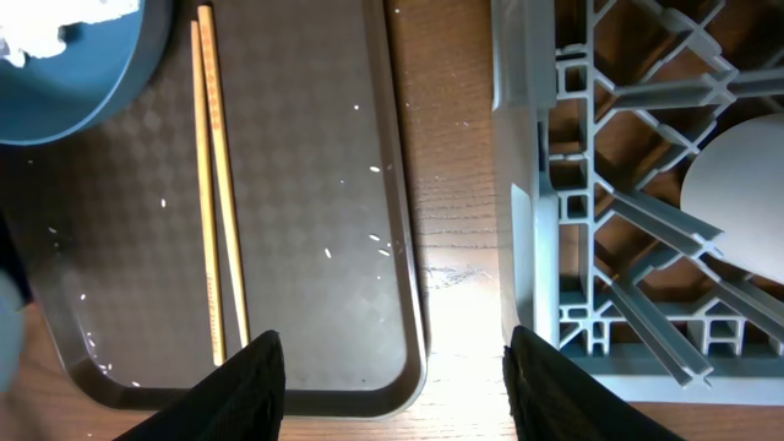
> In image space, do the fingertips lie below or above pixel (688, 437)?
Above.
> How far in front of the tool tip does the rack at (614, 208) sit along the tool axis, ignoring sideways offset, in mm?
Approx. 120 mm.
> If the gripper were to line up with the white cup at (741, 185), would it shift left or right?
Right.
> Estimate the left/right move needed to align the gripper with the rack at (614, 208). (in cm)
Right 11.8 cm.
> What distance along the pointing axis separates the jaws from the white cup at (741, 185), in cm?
Approx. 8.1 cm.
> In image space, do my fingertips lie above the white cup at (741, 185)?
No.
